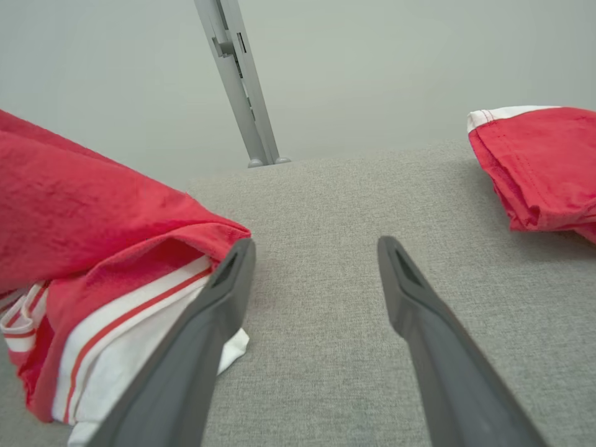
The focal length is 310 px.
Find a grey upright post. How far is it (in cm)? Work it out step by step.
Position in the image: (236, 81)
Edge pixels: (224, 86), (258, 75)
Apparent size = √((258 − 224)² + (86 − 75)²) = 36 px
True size ≈ 7.7 cm
Depth = focal length × true size ÷ apparent size = 310 × 7.7 ÷ 36 = 66.3 cm
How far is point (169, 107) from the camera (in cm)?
67.6
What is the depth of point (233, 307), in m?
0.08
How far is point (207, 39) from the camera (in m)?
0.59
